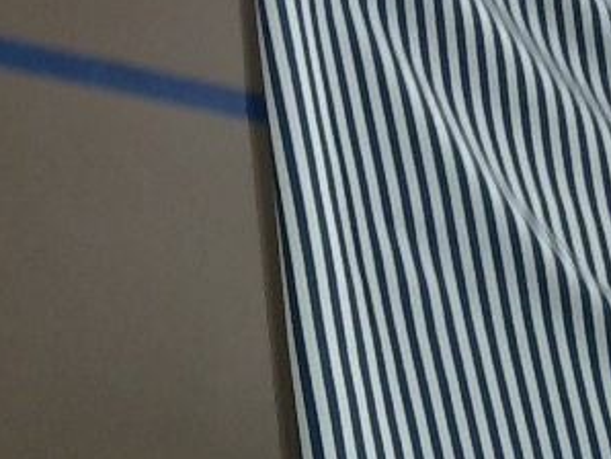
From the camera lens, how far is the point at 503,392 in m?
0.278

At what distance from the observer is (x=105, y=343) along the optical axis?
10.14 inches

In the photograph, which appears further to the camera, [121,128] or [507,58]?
[507,58]

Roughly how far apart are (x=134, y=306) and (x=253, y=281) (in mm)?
33

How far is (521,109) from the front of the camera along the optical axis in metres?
0.314

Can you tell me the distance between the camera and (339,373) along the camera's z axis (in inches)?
10.47

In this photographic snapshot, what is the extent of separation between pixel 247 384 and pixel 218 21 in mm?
111

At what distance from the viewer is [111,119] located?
27.8 centimetres

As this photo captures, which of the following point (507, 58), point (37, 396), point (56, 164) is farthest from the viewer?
point (507, 58)

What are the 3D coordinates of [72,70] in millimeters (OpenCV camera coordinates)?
(-64, -44, 281)

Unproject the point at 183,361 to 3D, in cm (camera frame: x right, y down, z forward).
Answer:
(-3.2, 3.5, 26.1)

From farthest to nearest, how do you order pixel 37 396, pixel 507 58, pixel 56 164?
pixel 507 58 > pixel 56 164 > pixel 37 396

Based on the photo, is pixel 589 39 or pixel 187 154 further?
pixel 589 39

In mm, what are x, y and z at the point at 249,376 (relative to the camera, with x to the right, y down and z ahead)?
(-15, 40, 263)

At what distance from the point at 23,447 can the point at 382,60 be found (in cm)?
15.5

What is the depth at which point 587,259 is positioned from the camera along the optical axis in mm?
300

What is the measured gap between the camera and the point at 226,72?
0.292m

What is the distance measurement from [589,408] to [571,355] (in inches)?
0.68

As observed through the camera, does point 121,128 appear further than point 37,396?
Yes

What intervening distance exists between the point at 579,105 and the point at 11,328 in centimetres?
19.2

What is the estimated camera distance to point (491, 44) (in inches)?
12.49

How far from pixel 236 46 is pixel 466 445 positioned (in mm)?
138

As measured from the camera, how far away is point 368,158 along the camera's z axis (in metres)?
0.291
